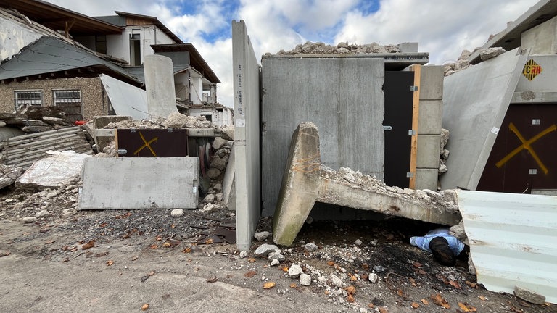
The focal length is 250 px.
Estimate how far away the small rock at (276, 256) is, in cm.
317.8
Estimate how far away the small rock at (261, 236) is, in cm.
377.0
